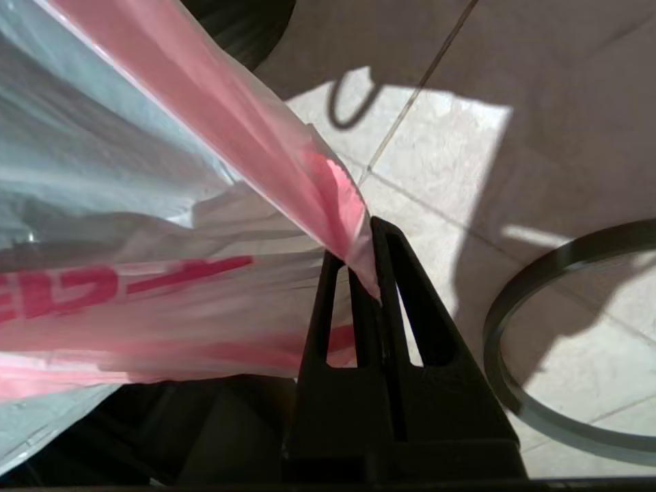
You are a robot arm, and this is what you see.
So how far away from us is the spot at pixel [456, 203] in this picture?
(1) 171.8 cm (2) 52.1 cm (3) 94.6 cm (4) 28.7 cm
4
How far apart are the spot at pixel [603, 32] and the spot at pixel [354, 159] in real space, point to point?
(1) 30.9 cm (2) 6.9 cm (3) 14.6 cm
3
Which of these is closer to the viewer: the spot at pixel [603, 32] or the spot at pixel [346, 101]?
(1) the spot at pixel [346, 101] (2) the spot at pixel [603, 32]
2
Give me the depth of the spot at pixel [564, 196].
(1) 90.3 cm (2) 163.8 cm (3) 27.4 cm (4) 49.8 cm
3
